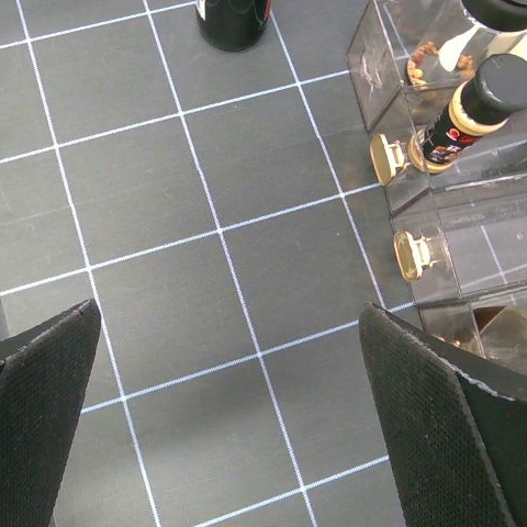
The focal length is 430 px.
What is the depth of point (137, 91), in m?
0.371
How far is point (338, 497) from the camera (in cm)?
31.9
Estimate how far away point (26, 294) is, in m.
0.333
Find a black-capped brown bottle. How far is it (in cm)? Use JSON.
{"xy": [232, 24], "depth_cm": 35.3}
